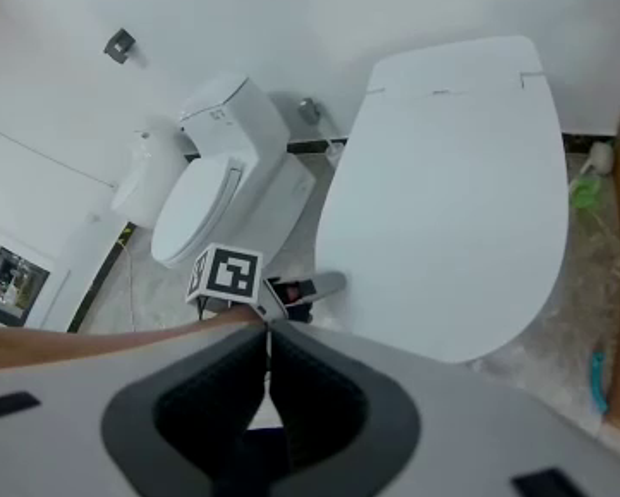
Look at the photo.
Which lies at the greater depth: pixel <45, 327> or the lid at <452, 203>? pixel <45, 327>
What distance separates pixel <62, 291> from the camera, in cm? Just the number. 174.7
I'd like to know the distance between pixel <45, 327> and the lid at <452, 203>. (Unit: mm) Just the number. 3011
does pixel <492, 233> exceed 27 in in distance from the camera nope
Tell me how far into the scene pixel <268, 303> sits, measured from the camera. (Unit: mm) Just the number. 292
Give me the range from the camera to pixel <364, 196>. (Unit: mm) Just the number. 472
